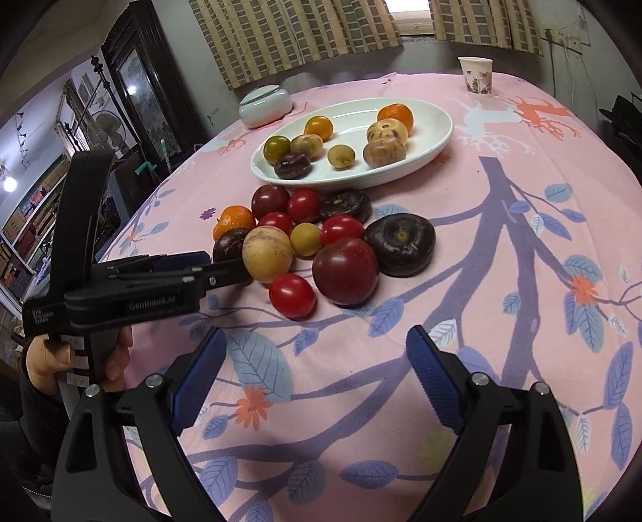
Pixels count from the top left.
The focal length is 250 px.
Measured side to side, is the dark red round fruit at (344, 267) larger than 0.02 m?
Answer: Yep
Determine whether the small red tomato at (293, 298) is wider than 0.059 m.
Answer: Nope
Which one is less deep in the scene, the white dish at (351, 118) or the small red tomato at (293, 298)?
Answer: The small red tomato
